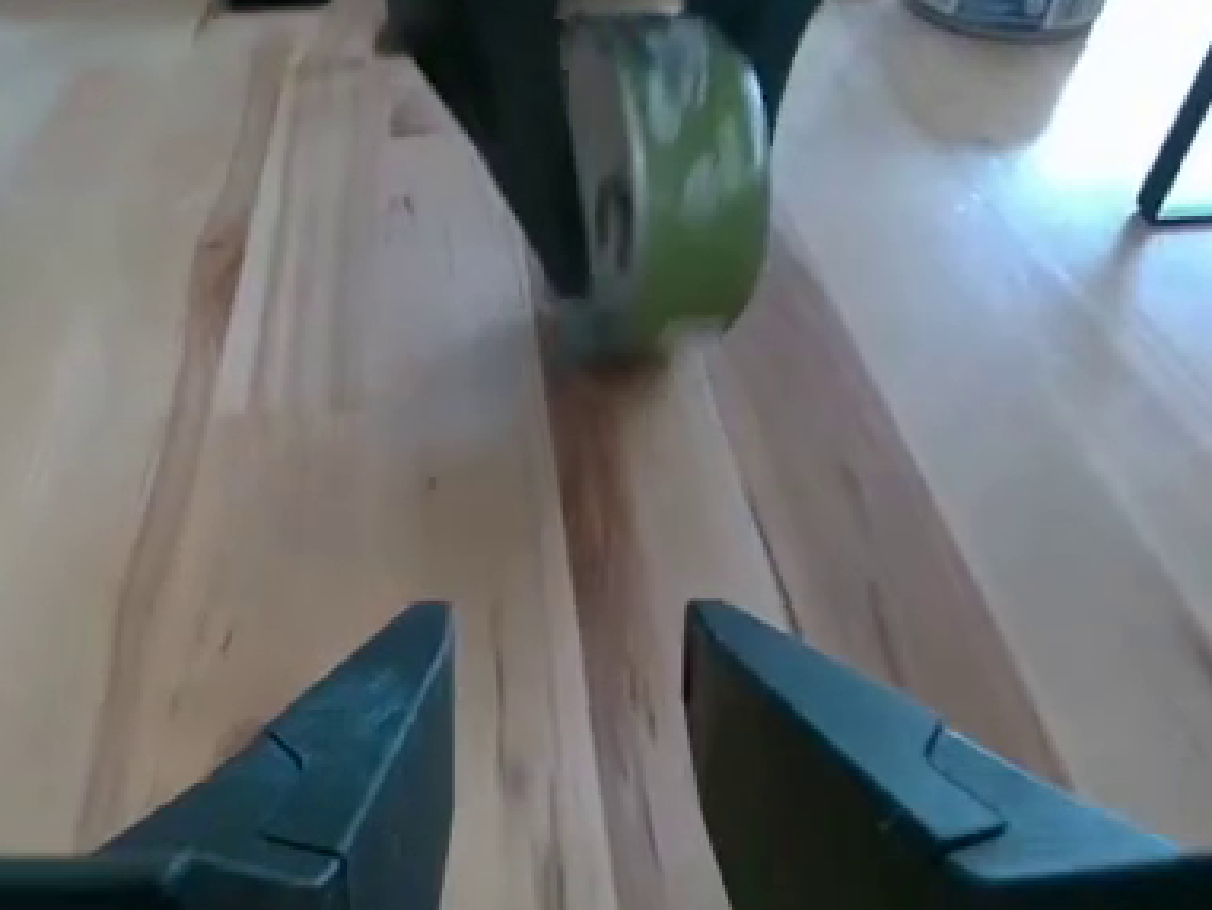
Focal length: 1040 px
**Question:** Estimate the green-labelled tin at pixel (675, 163)'s real width, not how big it looks in the image. Use a full sentence.
**Answer:** The estimated width of the green-labelled tin at pixel (675, 163) is 4.3 cm.

**Question:** Let me know the length of the green-labelled tin at pixel (675, 163). Use a full sentence.
**Answer:** Taking its longest dimension, the green-labelled tin at pixel (675, 163) measures about 7.2 cm.

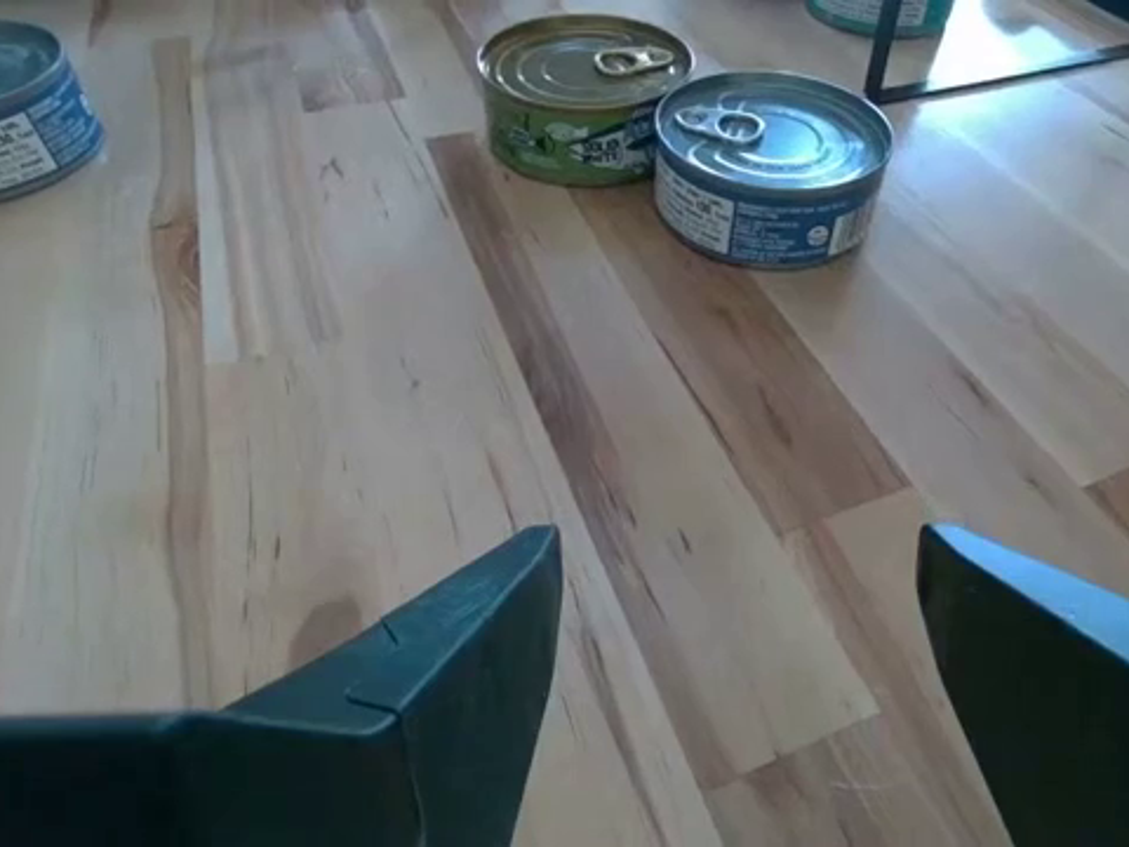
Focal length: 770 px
**Question:** Estimate the blue-labelled silver tin at pixel (775, 161)'s real width, not how big it looks in the image. Use a full sentence.
**Answer:** The estimated width of the blue-labelled silver tin at pixel (775, 161) is 8.0 cm.

